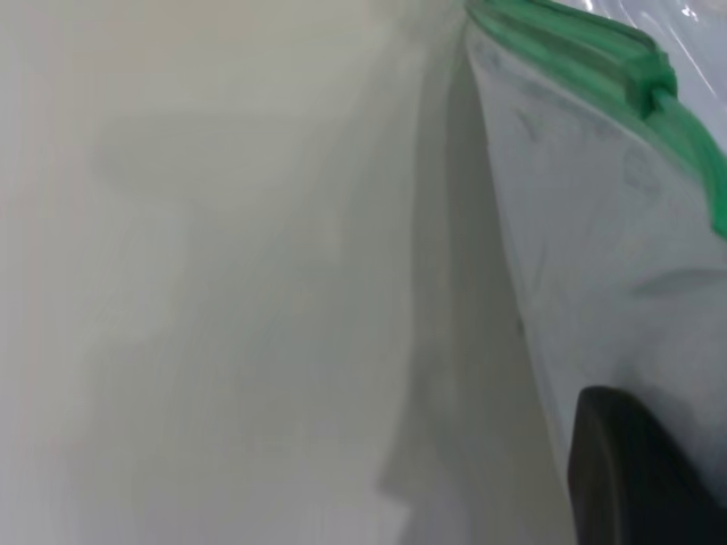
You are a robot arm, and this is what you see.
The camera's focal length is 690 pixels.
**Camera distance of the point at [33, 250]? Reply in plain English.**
The z-distance from the camera to the point at [33, 250] is 27.1 cm.

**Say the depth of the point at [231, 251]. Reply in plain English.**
Looking through the camera, the point at [231, 251] is about 27.8 cm away.

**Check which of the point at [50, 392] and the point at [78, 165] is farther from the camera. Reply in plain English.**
As for the point at [50, 392] and the point at [78, 165], the farther away is the point at [78, 165].

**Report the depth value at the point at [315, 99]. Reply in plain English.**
Along the camera's viewing axis, the point at [315, 99] is 31.2 cm out.

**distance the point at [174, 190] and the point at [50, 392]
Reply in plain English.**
The distance separating the point at [174, 190] and the point at [50, 392] is roughly 9.2 cm.

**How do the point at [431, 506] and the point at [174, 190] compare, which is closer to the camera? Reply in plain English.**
When the point at [431, 506] and the point at [174, 190] are compared by distance to the camera, the closer is the point at [431, 506].

